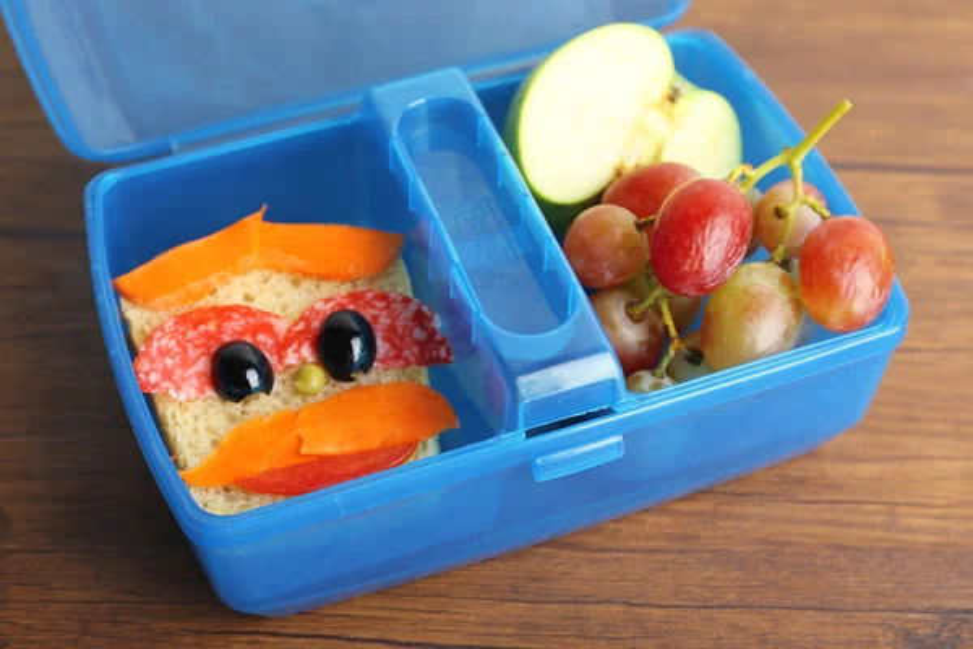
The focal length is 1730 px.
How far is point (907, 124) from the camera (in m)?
0.593
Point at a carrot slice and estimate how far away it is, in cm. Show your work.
Position in the image: (326, 430)
Endpoints: (180, 472), (446, 401)
Apparent span = √((446 - 180)² + (472 - 401)²) = 275 px
Real span ≈ 7.4 cm
Depth = focal length × real span / apparent span = 1730 × 7.4 / 275 = 46.6 cm
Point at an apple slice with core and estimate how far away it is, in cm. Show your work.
Position in the image: (591, 116)
Endpoints: (535, 198), (651, 28)
Apparent span = √((651 - 535)² + (198 - 28)²) = 206 px
Real span ≈ 6.0 cm
Depth = focal length × real span / apparent span = 1730 × 6.0 / 206 = 50.4 cm
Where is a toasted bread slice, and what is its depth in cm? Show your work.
Position in the image: (226, 416)
Endpoints: (167, 445), (398, 260)
Apparent span = √((398 - 167)² + (445 - 260)²) = 296 px
Real span ≈ 8.1 cm
Depth = focal length × real span / apparent span = 1730 × 8.1 / 296 = 47.3 cm
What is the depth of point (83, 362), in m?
0.514
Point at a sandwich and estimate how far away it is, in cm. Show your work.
Position in the image: (286, 359)
Endpoints: (127, 326), (451, 408)
Apparent span = √((451 - 127)² + (408 - 326)²) = 334 px
Real span ≈ 9.3 cm
Depth = focal length × real span / apparent span = 1730 × 9.3 / 334 = 48.2 cm
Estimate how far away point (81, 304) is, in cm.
52.9
